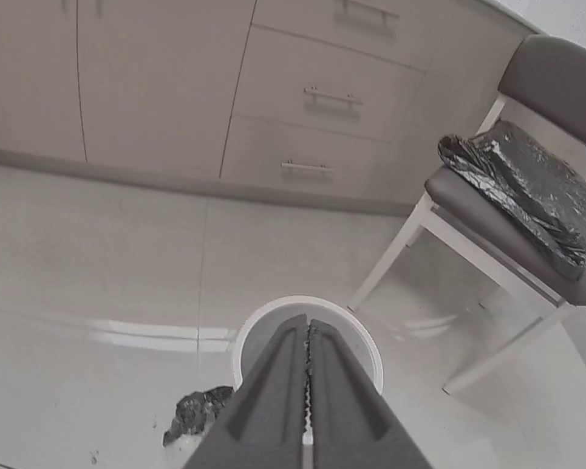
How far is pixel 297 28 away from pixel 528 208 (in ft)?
1.906

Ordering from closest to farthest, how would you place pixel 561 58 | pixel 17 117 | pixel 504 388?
pixel 561 58 < pixel 17 117 < pixel 504 388

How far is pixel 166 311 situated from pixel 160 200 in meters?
0.354

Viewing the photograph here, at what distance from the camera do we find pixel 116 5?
0.465 m

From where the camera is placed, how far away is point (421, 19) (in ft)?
1.840

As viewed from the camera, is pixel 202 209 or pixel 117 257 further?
pixel 202 209

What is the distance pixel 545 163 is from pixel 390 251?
41.3cm

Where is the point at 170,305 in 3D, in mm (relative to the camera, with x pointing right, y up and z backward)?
(-281, -172, -719)

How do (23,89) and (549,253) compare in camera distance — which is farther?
(23,89)

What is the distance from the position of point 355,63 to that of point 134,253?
0.715m

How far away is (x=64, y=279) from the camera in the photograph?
0.662 meters

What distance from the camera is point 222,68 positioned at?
61.0 cm

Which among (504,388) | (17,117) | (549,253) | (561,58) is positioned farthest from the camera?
(504,388)

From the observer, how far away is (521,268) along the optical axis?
1.655 ft

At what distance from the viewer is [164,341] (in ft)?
2.180

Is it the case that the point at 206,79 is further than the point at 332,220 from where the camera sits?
No

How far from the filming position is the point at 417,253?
3.485 feet

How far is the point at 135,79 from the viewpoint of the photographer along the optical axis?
1.959ft

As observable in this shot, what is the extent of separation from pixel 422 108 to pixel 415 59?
15.0cm

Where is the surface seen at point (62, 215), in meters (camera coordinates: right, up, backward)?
(-0.627, 0.023, -0.754)

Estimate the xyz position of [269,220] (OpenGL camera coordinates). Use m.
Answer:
(-0.073, 0.043, -0.978)

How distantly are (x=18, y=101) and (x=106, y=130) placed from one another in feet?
0.800

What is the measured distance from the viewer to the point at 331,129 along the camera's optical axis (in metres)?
0.773
